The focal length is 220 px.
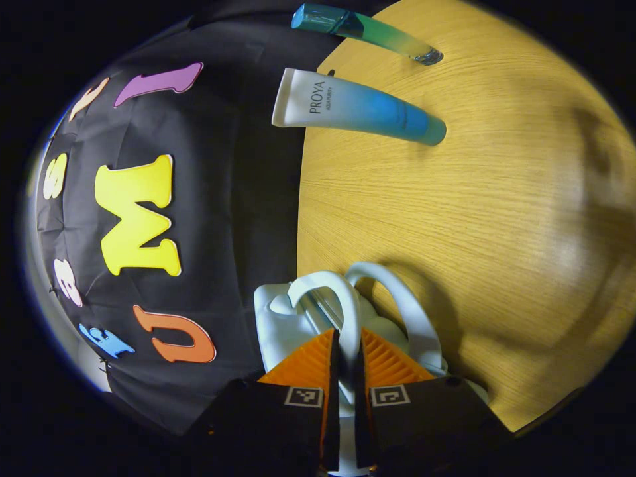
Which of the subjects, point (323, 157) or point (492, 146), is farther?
point (323, 157)

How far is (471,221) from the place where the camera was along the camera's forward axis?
11.1cm

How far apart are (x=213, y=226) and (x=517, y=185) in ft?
1.862

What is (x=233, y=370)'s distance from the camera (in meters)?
0.628

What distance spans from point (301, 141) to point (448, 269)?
519 mm

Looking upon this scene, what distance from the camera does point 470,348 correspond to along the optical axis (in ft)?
0.331

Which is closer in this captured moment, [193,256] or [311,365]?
[311,365]

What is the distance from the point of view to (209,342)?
57.7 cm

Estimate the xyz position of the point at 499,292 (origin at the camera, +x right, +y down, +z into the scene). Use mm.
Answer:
(106, 37, 87)

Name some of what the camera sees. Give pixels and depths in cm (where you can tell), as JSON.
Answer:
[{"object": "green-blue bottle", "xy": [364, 33]}, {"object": "wooden table", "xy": [489, 199], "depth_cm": 9.6}, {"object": "white-and-blue tube", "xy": [357, 109], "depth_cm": 9.7}, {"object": "small pale blue suitcase", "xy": [277, 318], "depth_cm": 17.5}]

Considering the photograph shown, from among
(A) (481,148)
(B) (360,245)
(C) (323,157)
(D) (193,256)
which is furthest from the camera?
(D) (193,256)

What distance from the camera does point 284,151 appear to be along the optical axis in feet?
1.662

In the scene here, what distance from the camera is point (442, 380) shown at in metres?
0.056

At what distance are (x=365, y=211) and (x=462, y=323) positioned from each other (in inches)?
6.84

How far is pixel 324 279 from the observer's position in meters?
0.156

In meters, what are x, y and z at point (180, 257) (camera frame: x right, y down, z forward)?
(-0.378, 0.054, 0.488)

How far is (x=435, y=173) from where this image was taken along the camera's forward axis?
5.47 inches

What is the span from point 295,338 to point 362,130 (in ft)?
0.567
